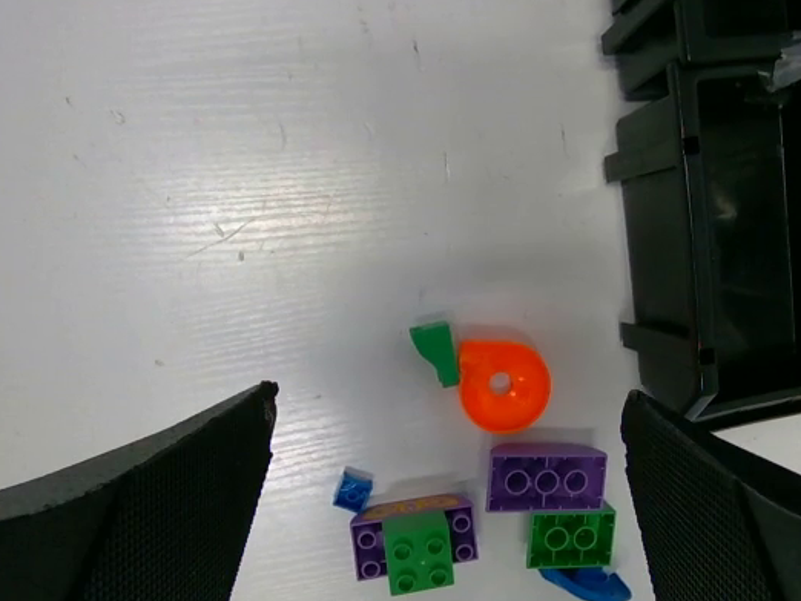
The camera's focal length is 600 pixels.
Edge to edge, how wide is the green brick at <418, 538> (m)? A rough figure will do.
0.03 meters
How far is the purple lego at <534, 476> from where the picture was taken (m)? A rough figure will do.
0.31 meters
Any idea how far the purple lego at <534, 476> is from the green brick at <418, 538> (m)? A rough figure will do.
0.07 meters
